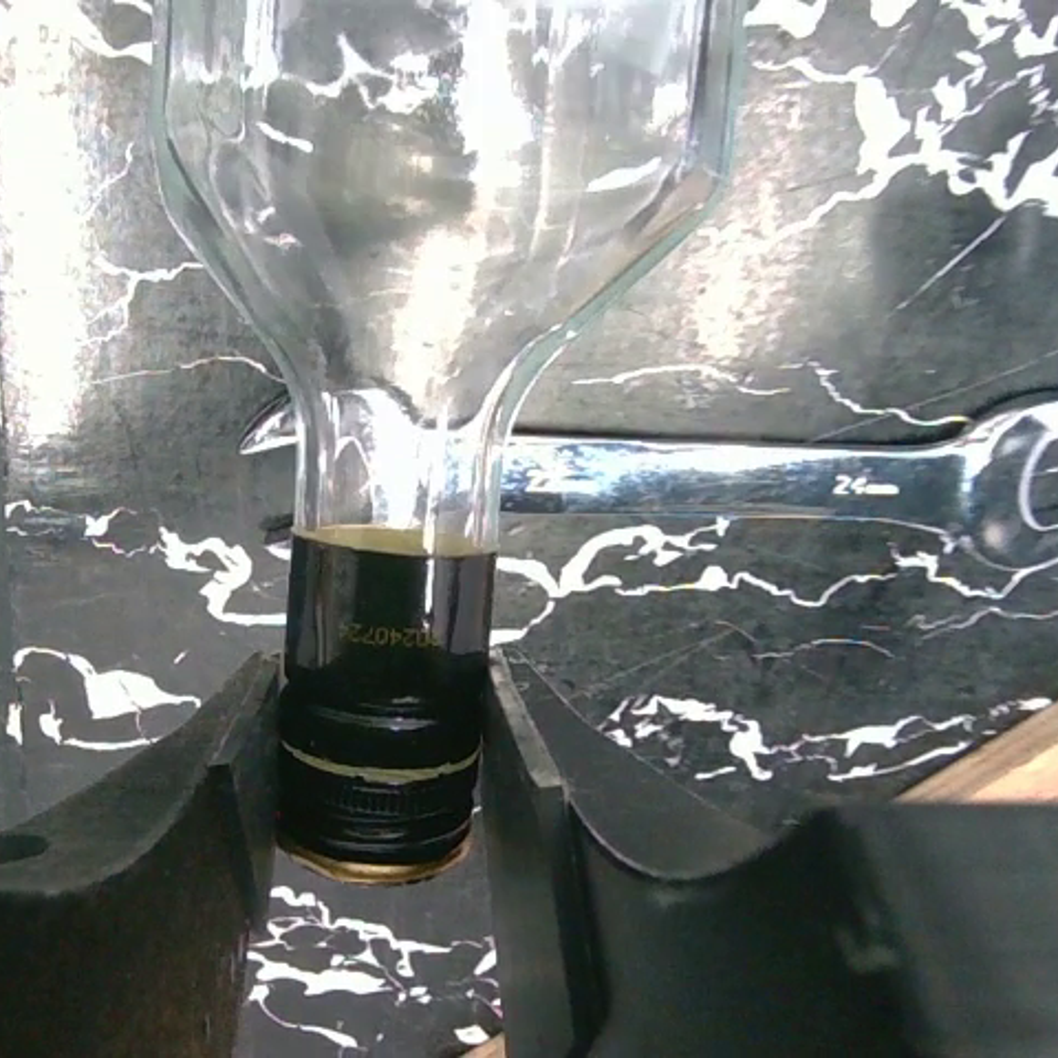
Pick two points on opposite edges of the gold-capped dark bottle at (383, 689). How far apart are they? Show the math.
Physical size ≈ 4.8 cm
Opposite edges: (368, 881), (396, 530)
Size in pixels = √((396 − 368)² + (881 − 530)²) = 352 px
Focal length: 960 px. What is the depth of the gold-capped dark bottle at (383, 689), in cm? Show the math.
Distance = focal length × physical size / size in pixels = 960 × 4.8 / 352 = 13.1 cm
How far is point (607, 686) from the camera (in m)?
0.260
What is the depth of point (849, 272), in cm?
22.3
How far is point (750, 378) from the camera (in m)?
0.230
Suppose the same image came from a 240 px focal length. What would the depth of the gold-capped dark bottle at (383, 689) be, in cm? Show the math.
Distance = focal length × physical size / size in pixels = 240 × 4.8 / 352 = 3.3 cm
